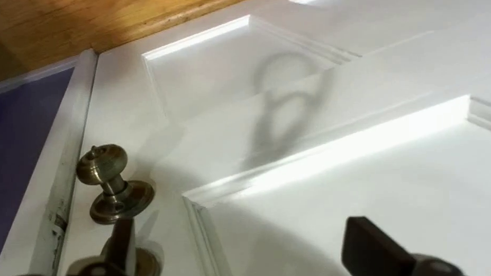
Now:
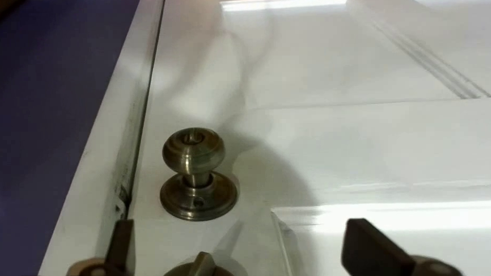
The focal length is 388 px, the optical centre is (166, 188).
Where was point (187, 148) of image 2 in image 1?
[92, 162]
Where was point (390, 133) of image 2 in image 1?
[280, 109]
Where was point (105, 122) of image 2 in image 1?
[41, 170]
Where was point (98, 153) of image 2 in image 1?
[35, 194]
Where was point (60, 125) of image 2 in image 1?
[7, 185]
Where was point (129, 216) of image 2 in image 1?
[66, 236]
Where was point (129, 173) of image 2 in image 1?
[65, 204]
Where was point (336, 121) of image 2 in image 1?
[236, 114]
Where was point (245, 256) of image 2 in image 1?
[160, 235]
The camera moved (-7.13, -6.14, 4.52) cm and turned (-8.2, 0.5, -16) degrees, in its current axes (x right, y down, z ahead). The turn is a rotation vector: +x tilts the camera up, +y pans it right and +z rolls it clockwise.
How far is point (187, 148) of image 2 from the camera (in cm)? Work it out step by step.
In image 1: (92, 162)
Lens distortion: small
Without the rotation = (92, 162) rotated by (8.2, -0.5, 16) degrees = (105, 85)
Disparity in x = 105 − 187 = -82 px
Pixels from centre = 105 − 166 = -61 px
Depth = (focal length × move right − pixels from centre × move ahead) ÷ disparity = (388 × (-7.13) − (-61) × 4.52) ÷ (-82) = (-2766.44 − (-275.72)) ÷ (-82) = -2490.72 ÷ (-82) = 30.4 cm
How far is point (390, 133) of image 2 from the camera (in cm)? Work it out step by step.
In image 1: (280, 109)
Lens distortion: small
Without the rotation = (280, 109) rotated by (8.2, -0.5, 16) degrees = (306, 86)
Disparity in x = 306 − 390 = -84 px
Pixels from centre = 306 − 166 = 140 px
Depth = (focal length × move right − pixels from centre × move ahead) ÷ disparity = (388 × (-7.13) − 140 × 4.52) ÷ (-84) = (-2766.44 − 632.8) ÷ (-84) = -3399.24 ÷ (-84) = 40.5 cm
